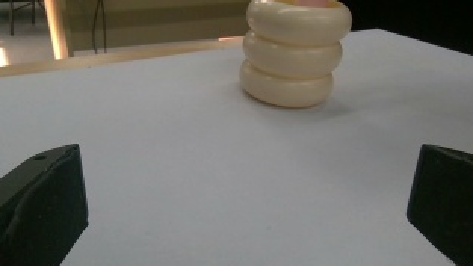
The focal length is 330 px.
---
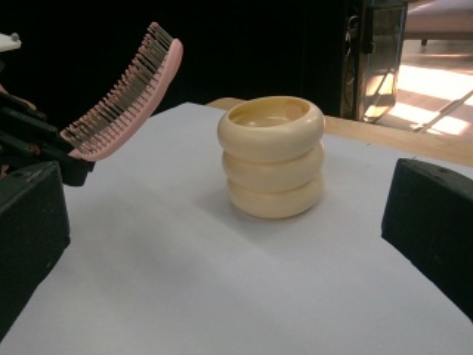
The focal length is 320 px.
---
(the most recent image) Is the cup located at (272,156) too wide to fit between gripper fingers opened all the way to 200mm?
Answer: No.
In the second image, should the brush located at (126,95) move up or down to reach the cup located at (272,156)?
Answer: down
